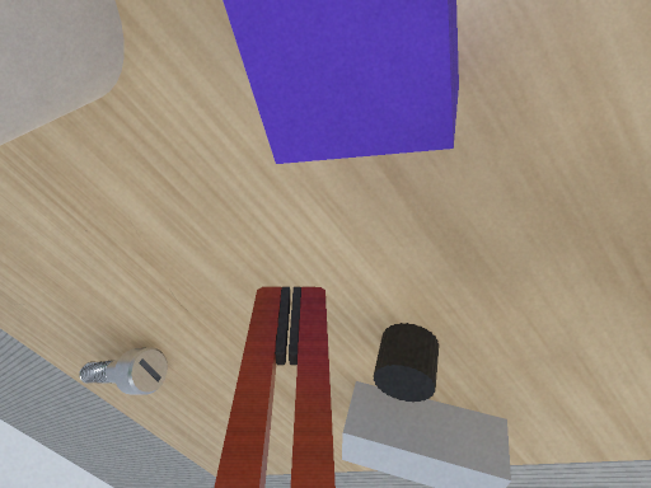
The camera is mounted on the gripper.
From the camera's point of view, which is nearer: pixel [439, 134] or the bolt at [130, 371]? pixel [439, 134]
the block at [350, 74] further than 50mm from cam yes
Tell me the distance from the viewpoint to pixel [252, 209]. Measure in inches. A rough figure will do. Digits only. 8
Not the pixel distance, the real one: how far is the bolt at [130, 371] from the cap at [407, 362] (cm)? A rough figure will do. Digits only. 23
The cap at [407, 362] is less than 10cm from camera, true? no
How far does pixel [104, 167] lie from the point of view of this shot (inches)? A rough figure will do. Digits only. 9
